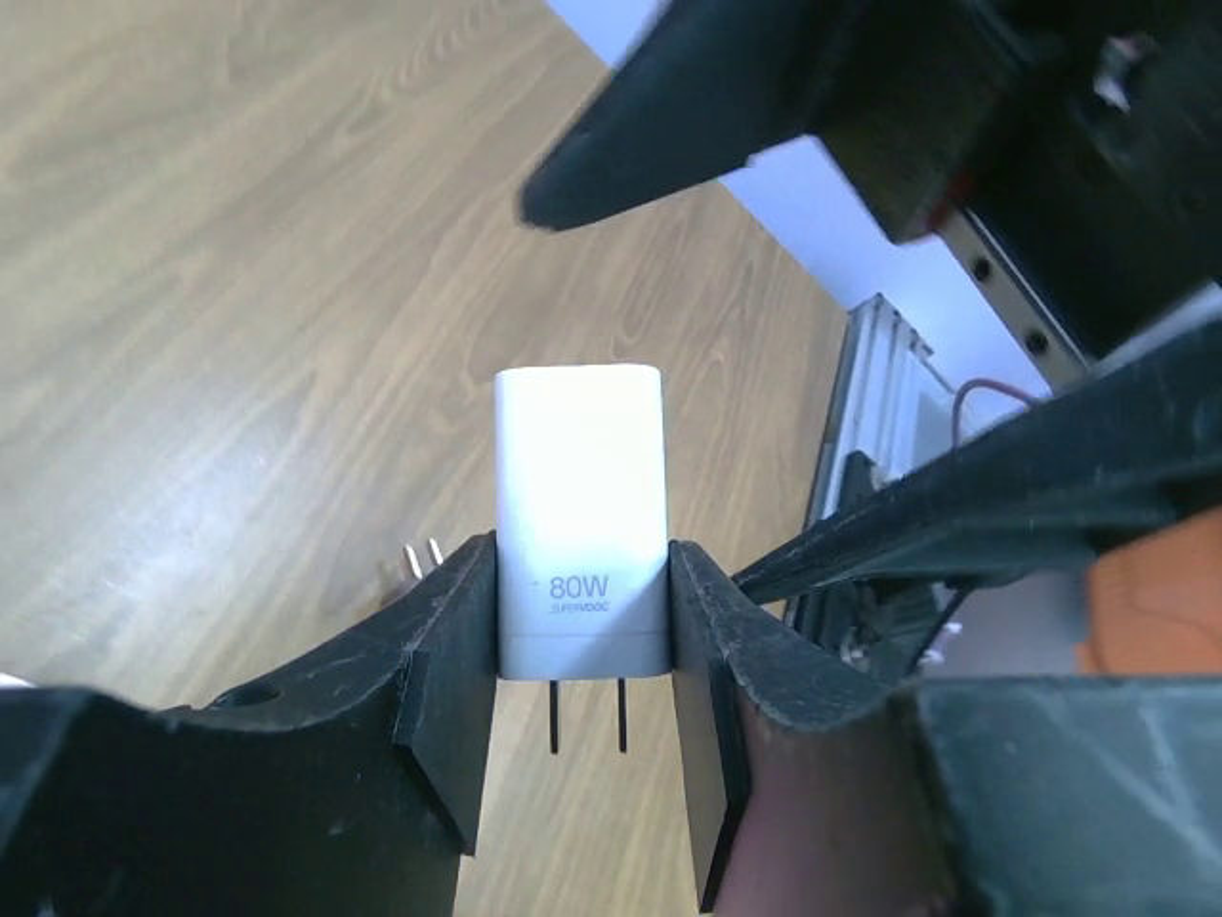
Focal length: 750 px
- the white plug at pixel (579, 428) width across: 3 centimetres.
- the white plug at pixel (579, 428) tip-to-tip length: 5 centimetres.
